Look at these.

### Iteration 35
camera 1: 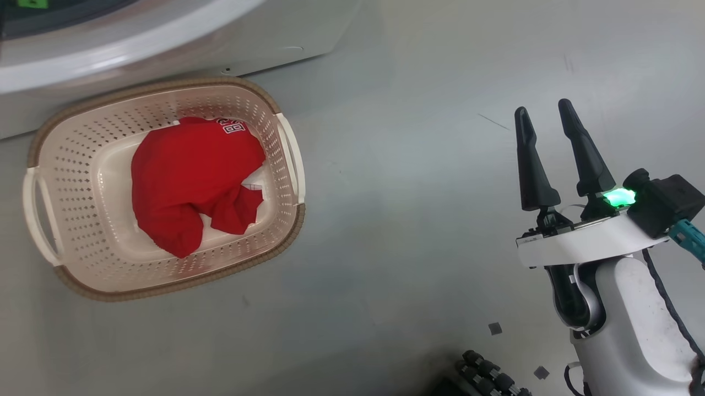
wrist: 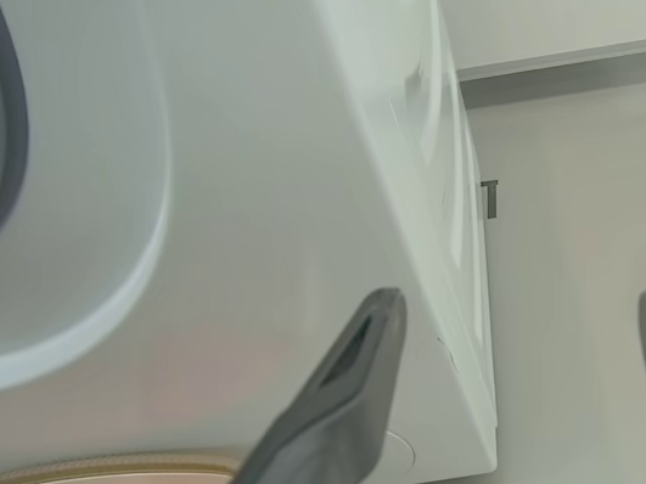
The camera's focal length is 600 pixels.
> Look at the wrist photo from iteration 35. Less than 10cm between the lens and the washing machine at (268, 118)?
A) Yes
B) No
B) No
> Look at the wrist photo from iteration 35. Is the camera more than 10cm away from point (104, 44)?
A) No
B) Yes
B) Yes

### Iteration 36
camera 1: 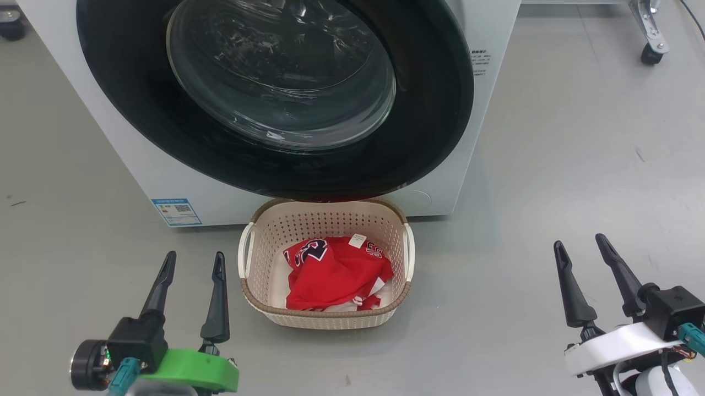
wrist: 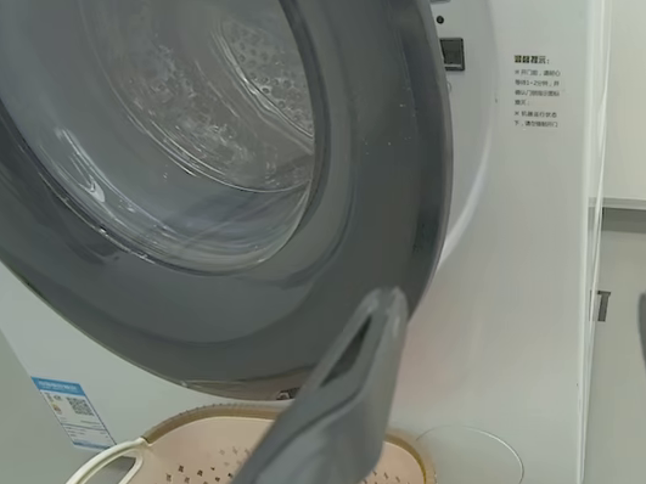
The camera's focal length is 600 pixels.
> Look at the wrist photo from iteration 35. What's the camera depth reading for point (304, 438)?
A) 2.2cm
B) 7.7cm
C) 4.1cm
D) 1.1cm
B) 7.7cm
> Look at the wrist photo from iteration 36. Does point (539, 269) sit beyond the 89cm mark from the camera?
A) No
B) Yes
A) No
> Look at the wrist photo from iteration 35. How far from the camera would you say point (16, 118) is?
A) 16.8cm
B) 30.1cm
B) 30.1cm
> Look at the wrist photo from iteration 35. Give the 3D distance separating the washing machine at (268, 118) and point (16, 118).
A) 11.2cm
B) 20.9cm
A) 11.2cm
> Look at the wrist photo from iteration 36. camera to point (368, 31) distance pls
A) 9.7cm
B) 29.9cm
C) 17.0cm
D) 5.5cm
B) 29.9cm
